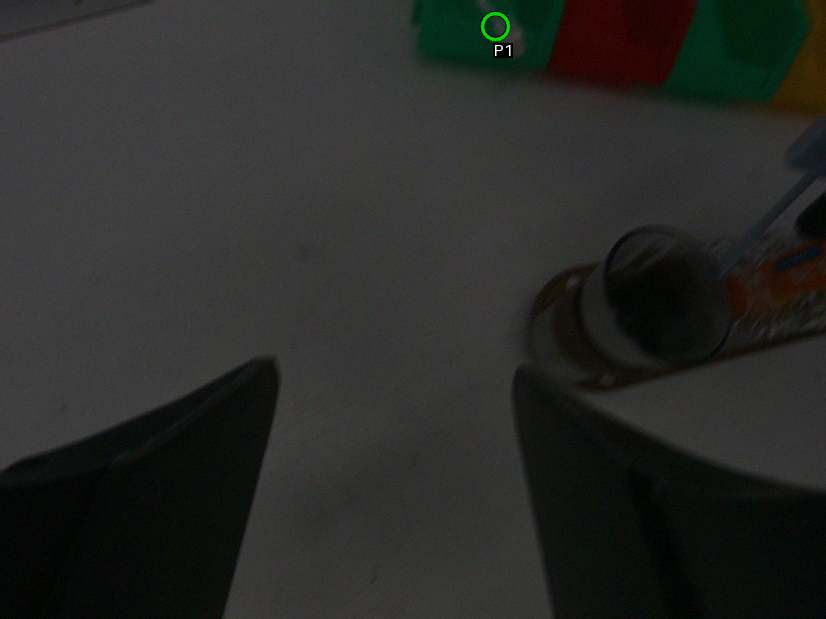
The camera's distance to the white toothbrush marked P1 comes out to 16.6 inches.
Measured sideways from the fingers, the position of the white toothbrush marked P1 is 2.8 inches to the right.
